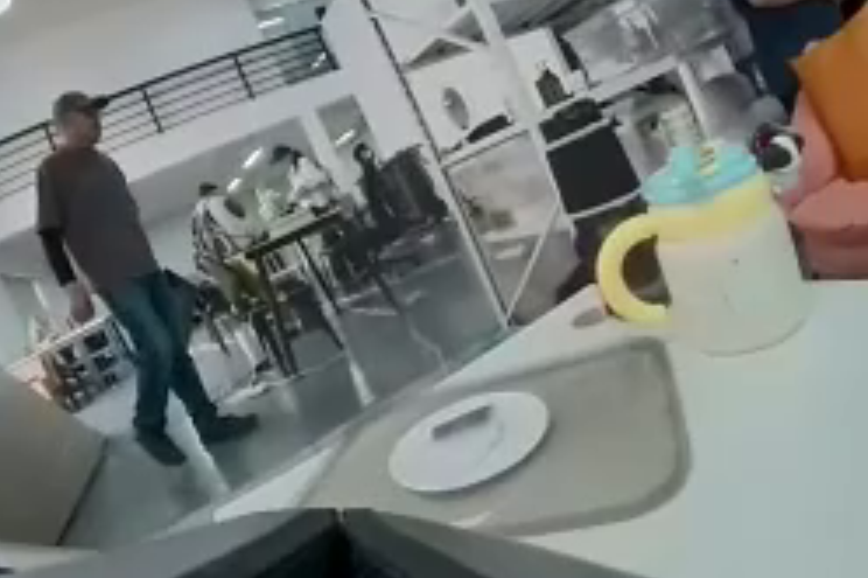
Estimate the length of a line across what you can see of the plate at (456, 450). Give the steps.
True size ≈ 14.7 cm
Edge pixels: (396, 479), (543, 405)
Apparent size = √((543 - 396)² + (479 - 405)²) = 165 px
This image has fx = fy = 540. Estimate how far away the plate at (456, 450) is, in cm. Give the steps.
Distance from the camera = focal length × true size / apparent size = 540 × 14.7 / 165 = 48.1 cm
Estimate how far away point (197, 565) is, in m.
0.074
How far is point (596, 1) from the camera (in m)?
2.095
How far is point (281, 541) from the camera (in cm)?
9.0
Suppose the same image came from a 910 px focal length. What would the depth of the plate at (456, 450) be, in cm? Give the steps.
Distance from the camera = focal length × true size / apparent size = 910 × 14.7 / 165 = 81.1 cm
